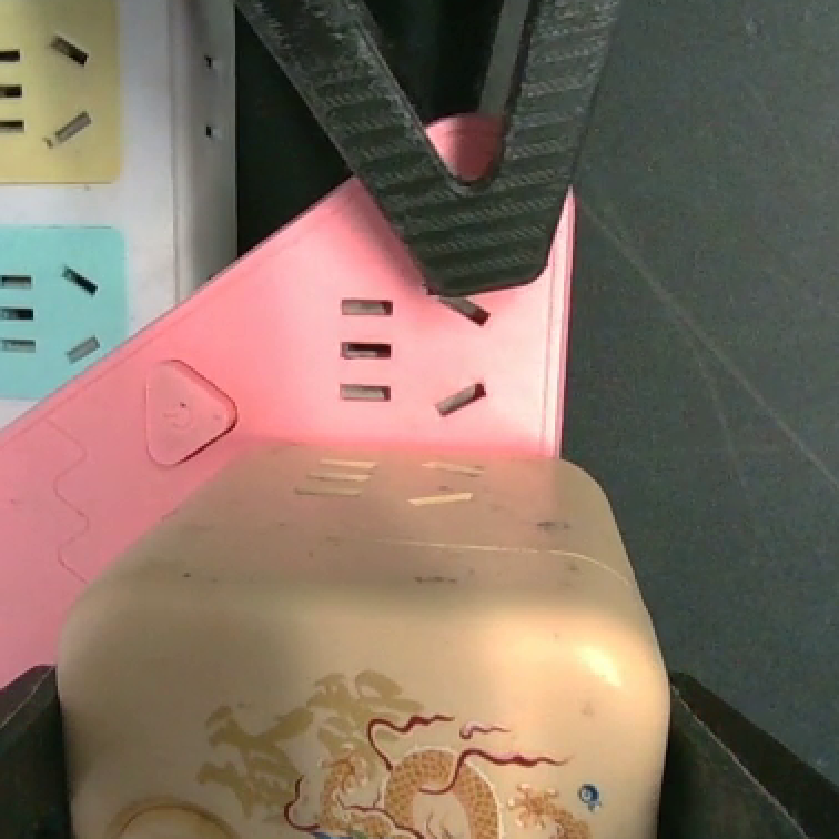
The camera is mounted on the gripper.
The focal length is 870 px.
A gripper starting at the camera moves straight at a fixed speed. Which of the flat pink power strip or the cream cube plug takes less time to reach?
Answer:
the cream cube plug
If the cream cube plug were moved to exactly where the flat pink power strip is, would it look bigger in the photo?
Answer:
no
